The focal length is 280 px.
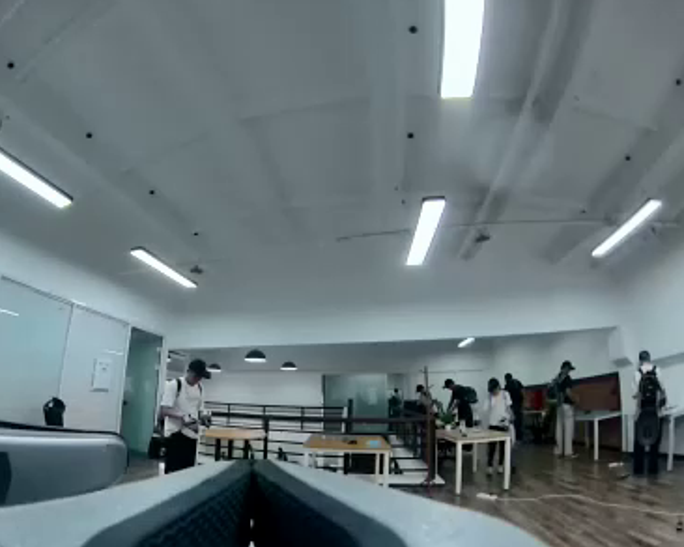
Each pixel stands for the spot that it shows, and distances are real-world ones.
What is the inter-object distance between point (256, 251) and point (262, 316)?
3.739 ft

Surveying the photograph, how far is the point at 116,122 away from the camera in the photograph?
1996 millimetres

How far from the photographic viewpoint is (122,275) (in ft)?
11.514

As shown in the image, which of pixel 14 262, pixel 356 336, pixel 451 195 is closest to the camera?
pixel 14 262

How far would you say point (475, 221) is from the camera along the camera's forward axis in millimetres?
4058

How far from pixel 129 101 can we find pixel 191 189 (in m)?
1.291

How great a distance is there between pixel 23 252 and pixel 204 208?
7.772 feet

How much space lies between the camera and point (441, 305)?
4.497 metres

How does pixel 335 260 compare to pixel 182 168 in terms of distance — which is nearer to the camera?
pixel 182 168

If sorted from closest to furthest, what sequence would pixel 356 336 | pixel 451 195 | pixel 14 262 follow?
pixel 14 262, pixel 451 195, pixel 356 336

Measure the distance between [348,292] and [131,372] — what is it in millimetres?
4015

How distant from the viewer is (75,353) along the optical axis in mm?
2392

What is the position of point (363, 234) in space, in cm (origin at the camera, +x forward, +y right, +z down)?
(425.0, 31.7, -56.8)

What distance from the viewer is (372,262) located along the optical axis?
4.815 meters

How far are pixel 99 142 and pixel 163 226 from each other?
161.0 cm

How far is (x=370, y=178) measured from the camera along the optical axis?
334.3 centimetres

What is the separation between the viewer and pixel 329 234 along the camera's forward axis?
4316 mm

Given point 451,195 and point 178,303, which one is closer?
point 451,195

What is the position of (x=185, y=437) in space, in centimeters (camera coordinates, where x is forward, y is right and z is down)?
(199.3, -134.8, 149.5)

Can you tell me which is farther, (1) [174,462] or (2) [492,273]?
(2) [492,273]

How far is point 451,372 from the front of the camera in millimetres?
6405

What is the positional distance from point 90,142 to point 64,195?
2.765 feet

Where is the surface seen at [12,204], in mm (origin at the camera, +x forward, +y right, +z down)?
(1814, -3601, -1033)
